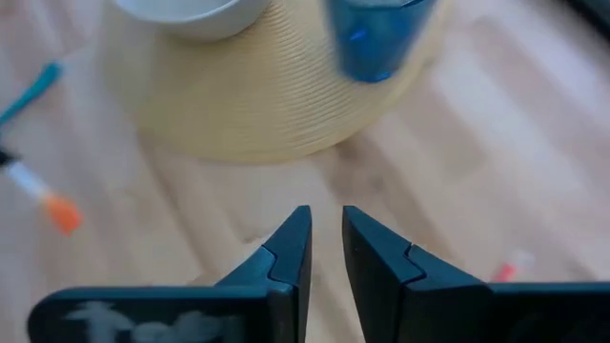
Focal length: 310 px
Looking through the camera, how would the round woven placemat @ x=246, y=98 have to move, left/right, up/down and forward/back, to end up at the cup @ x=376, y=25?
right 10.0 cm / up 2.1 cm / back 10.8 cm
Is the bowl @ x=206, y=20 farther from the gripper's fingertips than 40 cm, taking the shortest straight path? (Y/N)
N
